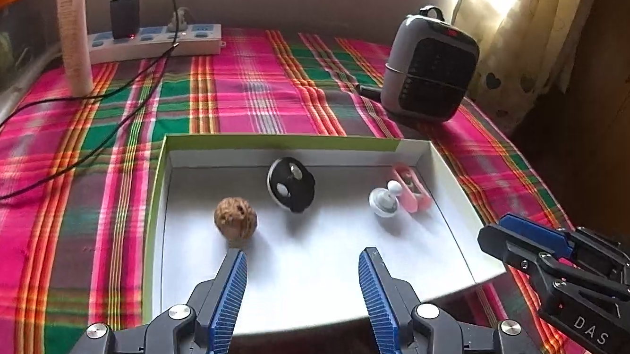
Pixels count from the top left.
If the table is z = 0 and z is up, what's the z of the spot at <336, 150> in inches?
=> 0.8 inches.
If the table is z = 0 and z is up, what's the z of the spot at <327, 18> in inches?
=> 1.0 inches.
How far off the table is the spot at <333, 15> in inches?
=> 1.3 inches.
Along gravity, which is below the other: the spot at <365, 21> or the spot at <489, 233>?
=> The spot at <365, 21>.
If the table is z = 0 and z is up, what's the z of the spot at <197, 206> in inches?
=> 0.0 inches.
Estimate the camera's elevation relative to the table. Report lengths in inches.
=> 6.9 inches.
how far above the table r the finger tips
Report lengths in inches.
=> 2.3 inches.
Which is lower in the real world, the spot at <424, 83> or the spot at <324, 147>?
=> The spot at <324, 147>.
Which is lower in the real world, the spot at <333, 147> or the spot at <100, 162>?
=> The spot at <100, 162>.
